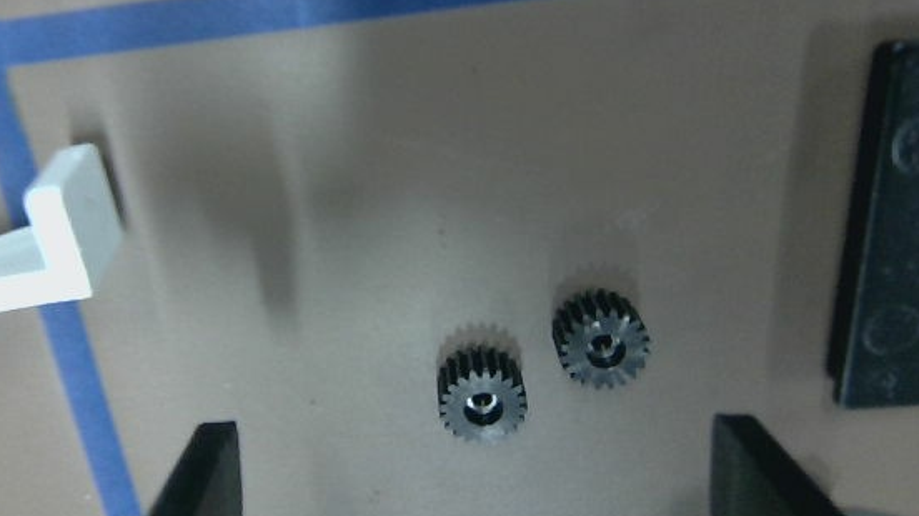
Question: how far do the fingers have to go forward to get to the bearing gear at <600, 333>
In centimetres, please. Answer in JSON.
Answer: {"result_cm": 2.2}

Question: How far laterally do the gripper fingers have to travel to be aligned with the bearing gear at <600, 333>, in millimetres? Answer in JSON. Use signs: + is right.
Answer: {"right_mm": 32}

